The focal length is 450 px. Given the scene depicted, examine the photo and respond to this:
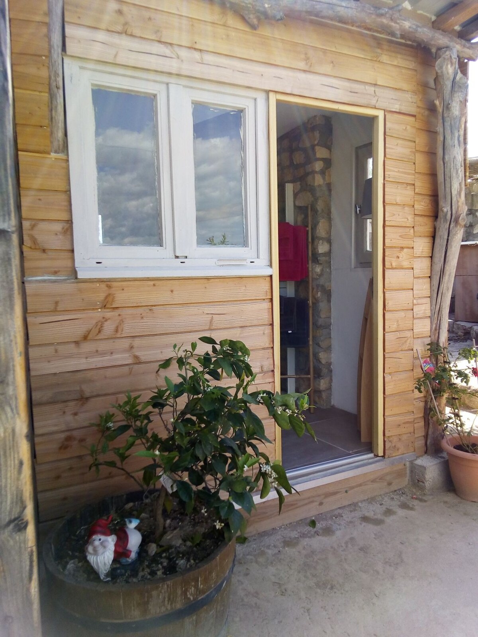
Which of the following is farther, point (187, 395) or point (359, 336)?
point (359, 336)

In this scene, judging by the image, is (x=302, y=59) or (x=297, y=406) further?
(x=297, y=406)

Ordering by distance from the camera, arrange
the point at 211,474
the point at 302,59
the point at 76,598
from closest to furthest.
the point at 76,598
the point at 211,474
the point at 302,59

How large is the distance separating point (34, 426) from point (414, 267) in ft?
8.75

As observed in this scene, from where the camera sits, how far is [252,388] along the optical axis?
2.69 m

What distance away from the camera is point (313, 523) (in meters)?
2.58

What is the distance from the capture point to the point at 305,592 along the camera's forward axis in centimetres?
224

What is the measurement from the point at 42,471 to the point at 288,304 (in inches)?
115

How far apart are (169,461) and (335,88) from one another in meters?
2.43

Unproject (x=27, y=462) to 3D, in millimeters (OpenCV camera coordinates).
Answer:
(-543, 370, 1164)

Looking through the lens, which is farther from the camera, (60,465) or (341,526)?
(341,526)

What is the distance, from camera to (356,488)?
311 cm

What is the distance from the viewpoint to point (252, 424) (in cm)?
178

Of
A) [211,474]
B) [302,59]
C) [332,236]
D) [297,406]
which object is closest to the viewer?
[211,474]

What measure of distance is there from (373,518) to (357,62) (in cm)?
292

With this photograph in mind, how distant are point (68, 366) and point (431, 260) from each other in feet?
8.67

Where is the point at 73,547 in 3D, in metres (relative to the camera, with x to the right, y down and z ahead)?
(-0.66, 0.92, 1.82)

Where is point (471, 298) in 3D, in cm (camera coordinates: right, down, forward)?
(521, -45, 1020)

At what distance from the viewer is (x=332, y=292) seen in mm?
4590

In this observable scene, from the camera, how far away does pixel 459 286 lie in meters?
10.5

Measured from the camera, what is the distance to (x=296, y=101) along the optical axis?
272 cm

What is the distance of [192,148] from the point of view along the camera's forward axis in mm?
2443

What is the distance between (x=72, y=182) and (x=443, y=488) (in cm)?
317
